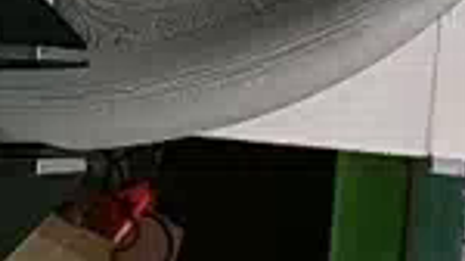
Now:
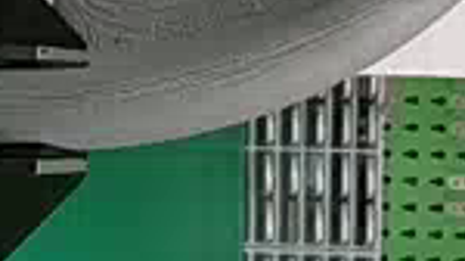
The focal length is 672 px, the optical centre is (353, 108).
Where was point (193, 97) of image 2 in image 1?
moved
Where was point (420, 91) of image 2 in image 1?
out of view
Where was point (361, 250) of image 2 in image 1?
out of view
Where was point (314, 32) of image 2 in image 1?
moved
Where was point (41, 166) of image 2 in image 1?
on the gripper
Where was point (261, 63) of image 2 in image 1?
moved
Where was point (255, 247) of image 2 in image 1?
out of view
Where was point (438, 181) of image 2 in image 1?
out of view
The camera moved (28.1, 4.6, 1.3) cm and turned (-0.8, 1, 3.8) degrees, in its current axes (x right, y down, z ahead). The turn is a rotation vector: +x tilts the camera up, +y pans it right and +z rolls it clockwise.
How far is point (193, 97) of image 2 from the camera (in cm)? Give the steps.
Match in image 1: it moved, so can't triangulate
Estimated depth ≈ 13.0 cm
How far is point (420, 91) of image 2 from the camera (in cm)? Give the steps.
Match in image 1: out of view, so can't triangulate
Estimated depth ≈ 123.6 cm
